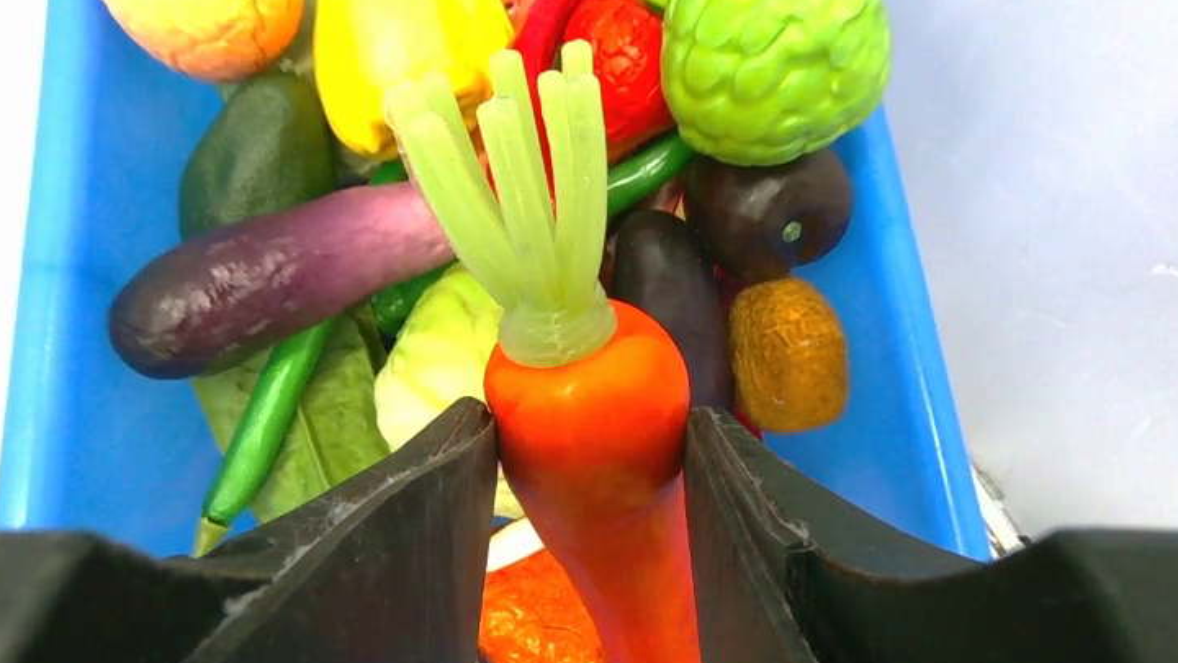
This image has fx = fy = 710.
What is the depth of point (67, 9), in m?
0.243
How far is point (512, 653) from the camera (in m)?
0.262
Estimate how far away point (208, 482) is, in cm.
27.1
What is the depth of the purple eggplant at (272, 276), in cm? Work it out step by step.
Real size ≈ 4.1 cm
Opposite edges: (245, 221), (299, 332)
Size in the image = √((299 - 245)² + (332 - 221)²) = 123 px
Depth = focal length · real size / size in the image = 710 · 4.1 / 123 = 23.7 cm
